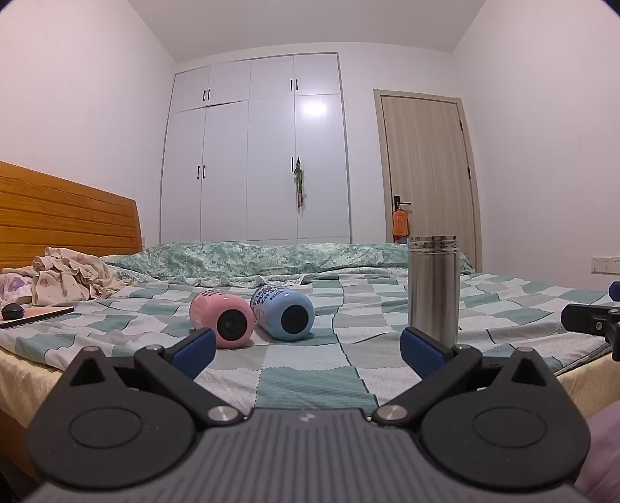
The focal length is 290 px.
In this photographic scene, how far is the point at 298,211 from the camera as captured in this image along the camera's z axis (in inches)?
95.45

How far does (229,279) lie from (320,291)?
0.418 metres

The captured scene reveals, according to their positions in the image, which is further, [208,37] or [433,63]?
[433,63]

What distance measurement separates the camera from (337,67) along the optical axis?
7.882 ft

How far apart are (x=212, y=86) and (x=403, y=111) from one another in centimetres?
189.5

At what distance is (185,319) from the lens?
56.4cm

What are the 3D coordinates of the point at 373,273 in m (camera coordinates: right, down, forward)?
(0.256, 0.062, 1.137)

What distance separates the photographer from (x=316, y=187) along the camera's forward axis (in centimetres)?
241.8

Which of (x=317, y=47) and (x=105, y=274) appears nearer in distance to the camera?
(x=105, y=274)

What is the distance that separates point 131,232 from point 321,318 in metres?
1.939

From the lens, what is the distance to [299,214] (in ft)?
7.953

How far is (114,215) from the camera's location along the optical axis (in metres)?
1.693

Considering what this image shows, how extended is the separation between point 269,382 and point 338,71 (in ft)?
9.545

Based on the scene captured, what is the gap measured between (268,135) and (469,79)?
2.090 metres

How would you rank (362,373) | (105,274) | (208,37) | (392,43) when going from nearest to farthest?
(362,373), (105,274), (208,37), (392,43)

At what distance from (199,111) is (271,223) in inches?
54.54

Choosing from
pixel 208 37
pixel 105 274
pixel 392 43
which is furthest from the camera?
pixel 392 43

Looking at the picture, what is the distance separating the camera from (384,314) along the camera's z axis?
0.584 m

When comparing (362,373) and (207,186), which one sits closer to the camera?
(362,373)

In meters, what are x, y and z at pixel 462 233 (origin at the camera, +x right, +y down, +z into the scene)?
(1.393, -0.224, 2.370)

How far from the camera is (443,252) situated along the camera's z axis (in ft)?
0.964

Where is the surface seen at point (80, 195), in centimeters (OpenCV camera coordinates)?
(-139.8, -37.9, 132.5)

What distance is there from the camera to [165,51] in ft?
7.096
